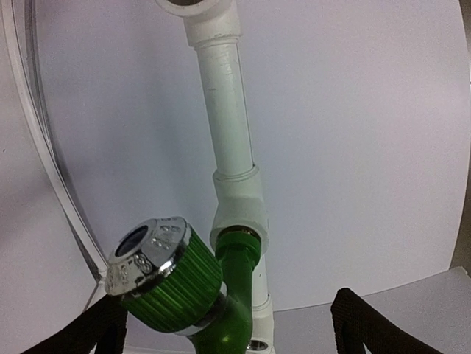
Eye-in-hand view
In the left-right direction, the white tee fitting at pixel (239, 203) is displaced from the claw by 0.4 cm to the right.
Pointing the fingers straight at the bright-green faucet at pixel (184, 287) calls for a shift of 1.7 cm to the left and 2.3 cm up.
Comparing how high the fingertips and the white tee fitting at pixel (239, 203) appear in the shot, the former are lower.
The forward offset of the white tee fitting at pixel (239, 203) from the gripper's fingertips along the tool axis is 7.4 cm.
